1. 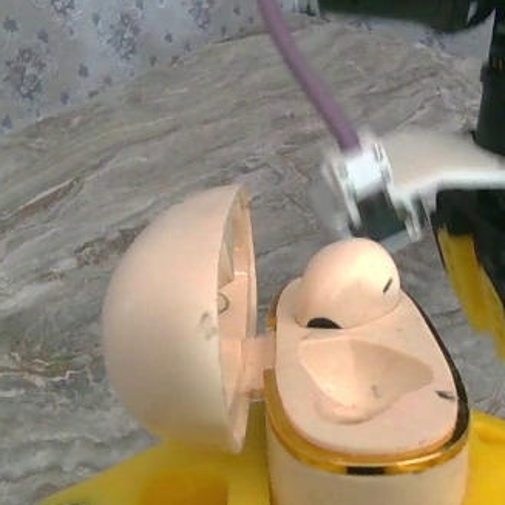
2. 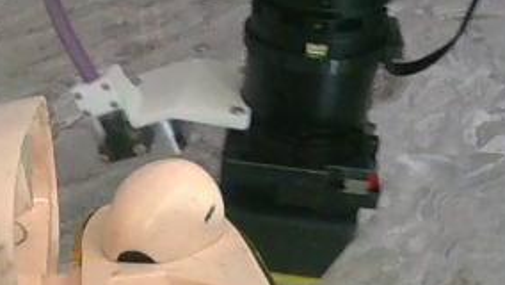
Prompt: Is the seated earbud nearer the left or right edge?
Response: left

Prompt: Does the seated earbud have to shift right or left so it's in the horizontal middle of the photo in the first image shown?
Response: left

